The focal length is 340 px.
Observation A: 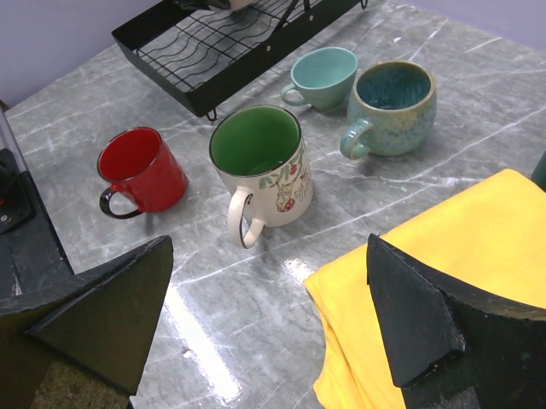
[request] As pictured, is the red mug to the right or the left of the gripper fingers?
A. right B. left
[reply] B
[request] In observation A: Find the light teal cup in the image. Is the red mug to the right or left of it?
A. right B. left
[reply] B
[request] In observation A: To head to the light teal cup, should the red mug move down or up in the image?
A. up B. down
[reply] A
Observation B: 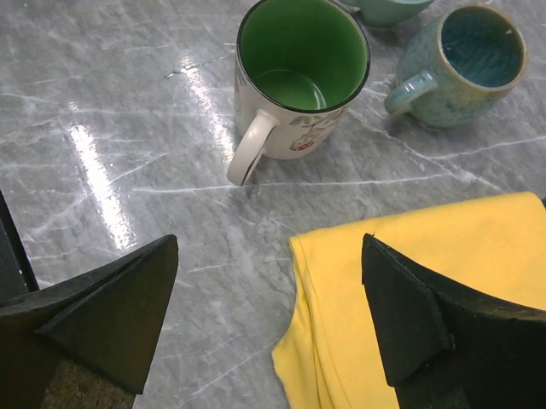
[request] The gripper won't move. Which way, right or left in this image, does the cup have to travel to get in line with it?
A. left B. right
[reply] A
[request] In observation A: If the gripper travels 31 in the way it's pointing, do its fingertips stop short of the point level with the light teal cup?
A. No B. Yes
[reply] A
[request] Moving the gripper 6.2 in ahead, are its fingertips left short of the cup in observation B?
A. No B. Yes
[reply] B
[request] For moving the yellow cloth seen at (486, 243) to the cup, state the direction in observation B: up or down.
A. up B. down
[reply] A
